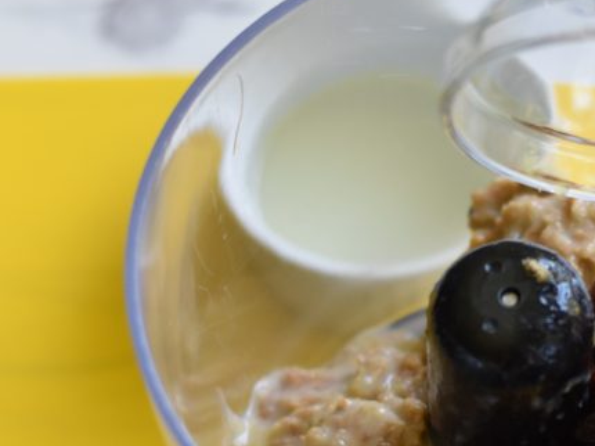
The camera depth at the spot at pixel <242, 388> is 51.1cm.
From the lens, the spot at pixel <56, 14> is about 66.7cm away.
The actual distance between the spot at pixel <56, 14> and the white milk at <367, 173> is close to 15.2cm.
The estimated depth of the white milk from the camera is 57.9cm.
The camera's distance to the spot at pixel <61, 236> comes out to 57.3cm.
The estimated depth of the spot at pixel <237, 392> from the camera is 50.8cm.
